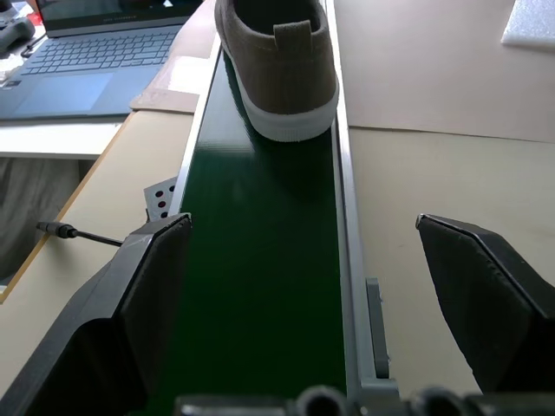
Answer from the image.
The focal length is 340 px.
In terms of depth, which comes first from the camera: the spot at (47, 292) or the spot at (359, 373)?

The spot at (359, 373).

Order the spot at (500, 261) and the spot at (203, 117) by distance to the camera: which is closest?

Pretty sure it's the spot at (500, 261).

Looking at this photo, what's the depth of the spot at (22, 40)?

Around 24.4 in.

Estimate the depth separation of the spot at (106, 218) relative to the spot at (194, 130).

by 1.7 in

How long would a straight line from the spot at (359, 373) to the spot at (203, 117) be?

Estimated: 6.7 in.

